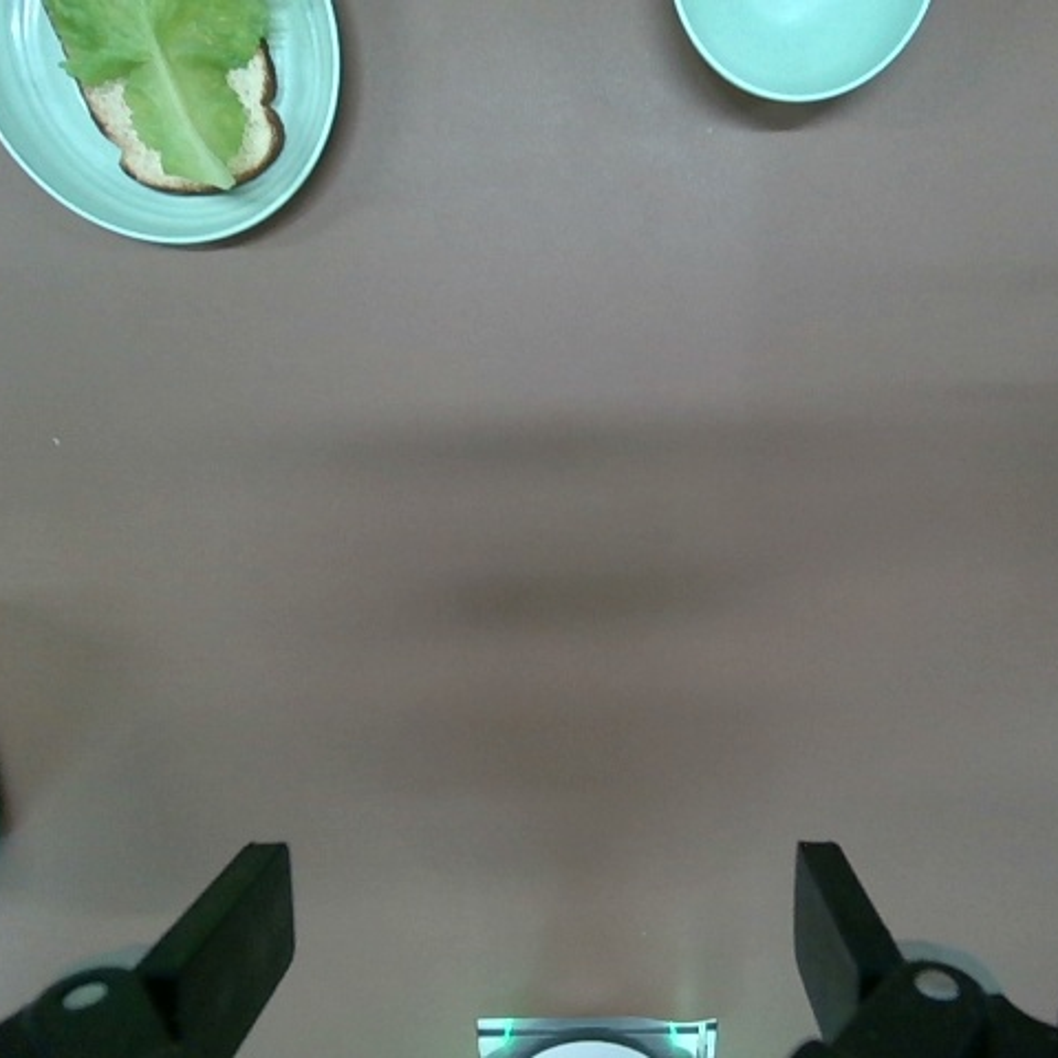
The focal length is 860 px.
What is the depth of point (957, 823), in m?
0.629
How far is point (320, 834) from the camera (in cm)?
62.8
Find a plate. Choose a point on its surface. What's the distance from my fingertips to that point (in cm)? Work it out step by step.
Where the fingertips would meet: pixel (546, 861), depth ≈ 16.4 cm
Plate: pixel (785, 49), depth ≈ 45.9 cm
Ahead = object depth - fingertip depth = 45.9 - 16.4 = 29.5 cm
Right of the fingertips ≈ 11.1 cm
Down from the fingertips ≈ -32.7 cm
Straight-line distance = √(ahead² + right² + down²) = √(29.5² + 11.1² + (-32.7)²) = 45.4 cm
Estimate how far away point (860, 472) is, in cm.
54.8
